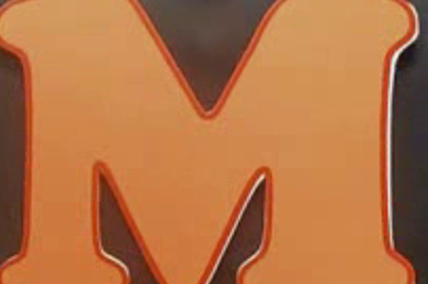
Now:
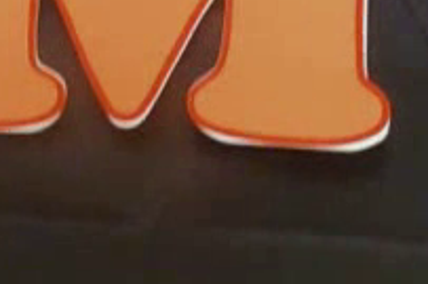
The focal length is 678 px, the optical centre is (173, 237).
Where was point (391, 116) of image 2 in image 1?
[415, 280]
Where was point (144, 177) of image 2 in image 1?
out of view
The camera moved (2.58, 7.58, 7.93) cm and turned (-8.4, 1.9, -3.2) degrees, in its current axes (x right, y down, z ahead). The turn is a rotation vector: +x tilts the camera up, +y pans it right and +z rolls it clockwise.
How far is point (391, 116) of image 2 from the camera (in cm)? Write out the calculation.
Same point in image 1: (415, 280)
Lens distortion: too large to triangulate
Estimated depth: about 52.3 cm
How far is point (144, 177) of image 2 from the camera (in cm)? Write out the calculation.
Same point in image 1: out of view, so can't triangulate
Estimated depth: about 55.6 cm
